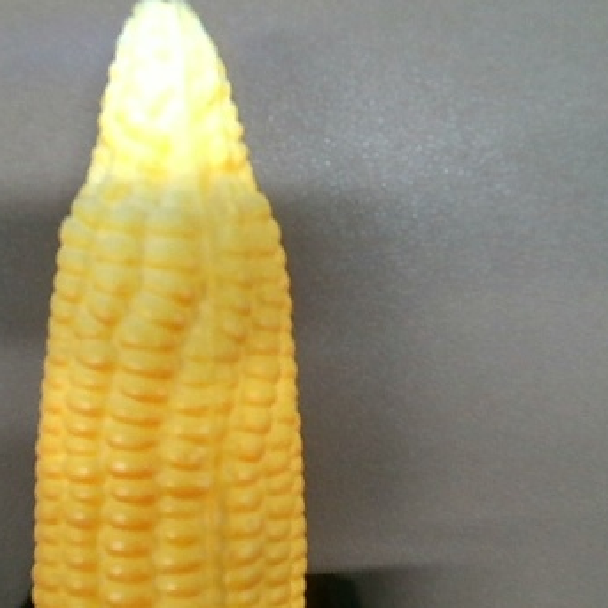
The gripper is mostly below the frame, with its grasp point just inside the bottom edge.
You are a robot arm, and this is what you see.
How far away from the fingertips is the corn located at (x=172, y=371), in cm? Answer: approx. 8.6 centimeters
